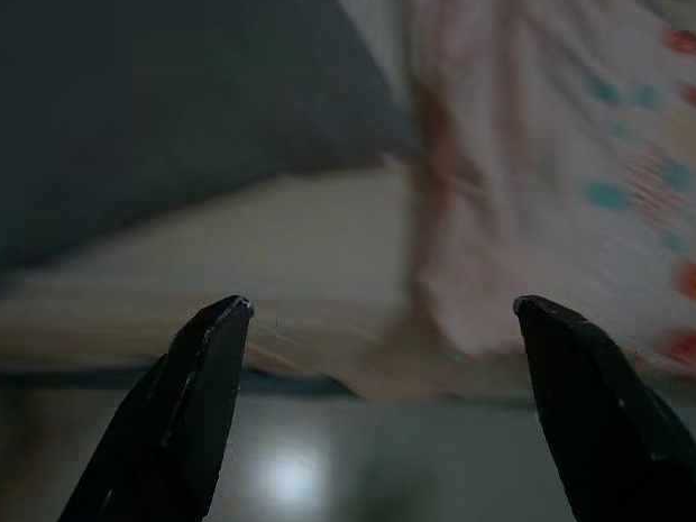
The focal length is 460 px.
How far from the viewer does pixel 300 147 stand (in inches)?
13.59

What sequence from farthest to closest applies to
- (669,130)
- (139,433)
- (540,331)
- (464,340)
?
1. (669,130)
2. (464,340)
3. (540,331)
4. (139,433)

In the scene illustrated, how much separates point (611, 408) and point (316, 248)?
321 mm

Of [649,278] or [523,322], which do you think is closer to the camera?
[523,322]

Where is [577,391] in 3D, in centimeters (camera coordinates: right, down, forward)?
(4.2, 2.4, 8.2)

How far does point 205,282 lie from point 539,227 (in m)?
0.266

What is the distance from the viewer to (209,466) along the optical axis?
0.082 m

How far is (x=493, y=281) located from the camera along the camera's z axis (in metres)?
0.349

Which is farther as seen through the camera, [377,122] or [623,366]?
[377,122]

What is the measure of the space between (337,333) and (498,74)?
28.0cm

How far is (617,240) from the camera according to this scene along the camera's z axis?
357 millimetres

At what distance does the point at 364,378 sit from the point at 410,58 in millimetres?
377

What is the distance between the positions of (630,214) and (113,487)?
406 mm

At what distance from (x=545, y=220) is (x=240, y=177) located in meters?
0.239

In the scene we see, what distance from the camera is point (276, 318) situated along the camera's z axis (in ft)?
1.250

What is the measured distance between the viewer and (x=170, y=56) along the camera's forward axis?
0.978 ft

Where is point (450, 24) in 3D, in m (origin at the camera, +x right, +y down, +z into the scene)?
(0.104, -0.240, 0.456)

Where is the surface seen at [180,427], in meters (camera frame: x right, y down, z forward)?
(-0.026, 0.026, 0.070)

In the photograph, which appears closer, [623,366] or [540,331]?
[623,366]

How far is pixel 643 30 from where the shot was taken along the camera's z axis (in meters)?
0.439

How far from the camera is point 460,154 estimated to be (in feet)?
1.239

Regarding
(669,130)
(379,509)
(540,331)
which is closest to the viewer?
(540,331)

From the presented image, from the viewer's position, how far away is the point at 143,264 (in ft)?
1.125
